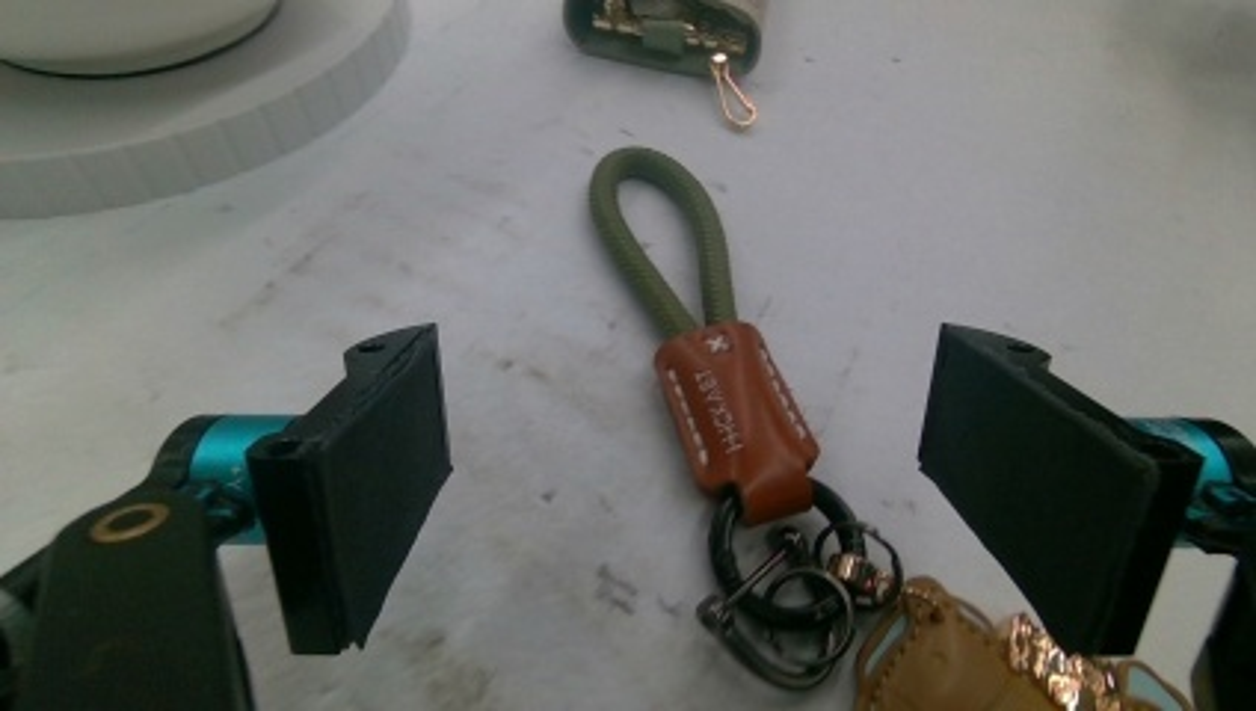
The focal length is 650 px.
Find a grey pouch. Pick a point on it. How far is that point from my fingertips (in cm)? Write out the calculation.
Where the fingertips would meet: pixel (683, 398), depth ≈ 11.4 cm
Grey pouch: pixel (665, 37), depth ≈ 19.6 cm
Forward = object depth − fingertip depth = 19.6 − 11.4 = 8.2 cm
Right of the fingertips ≈ 0.2 cm
Down from the fingertips ≈ -10.5 cm
Distance = √(forward² + right² + down²) = √(8.2² + 0.2² + (-10.5)²) = 13.3 cm
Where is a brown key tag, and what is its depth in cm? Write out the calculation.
Pixel: (750, 451)
Edge pixels: (691, 332), (784, 517)
Size in pixels = √((784 − 691)² + (517 − 332)²) = 207 px
True size ≈ 4.0 cm
Depth = focal length × true size ÷ size in pixels = 650 × 4.0 ÷ 207 = 12.6 cm
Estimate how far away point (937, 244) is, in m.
0.17
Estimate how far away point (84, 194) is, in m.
0.15
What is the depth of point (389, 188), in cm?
16.3
